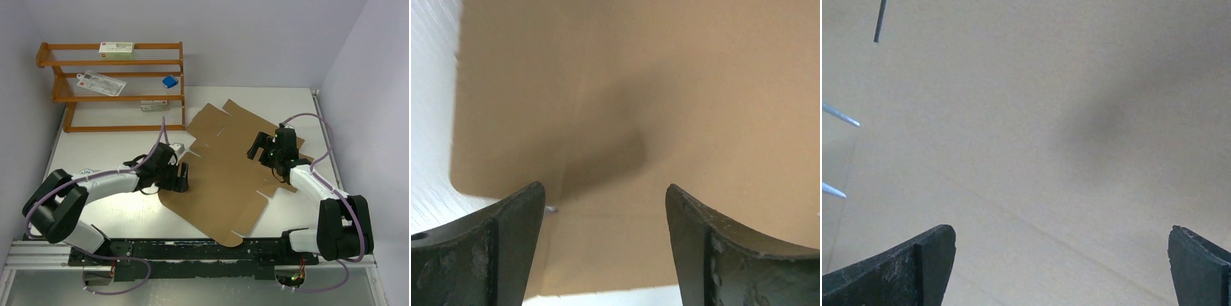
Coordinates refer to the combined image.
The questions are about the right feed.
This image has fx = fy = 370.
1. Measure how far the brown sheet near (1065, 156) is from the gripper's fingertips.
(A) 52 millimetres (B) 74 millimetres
(B) 74 millimetres
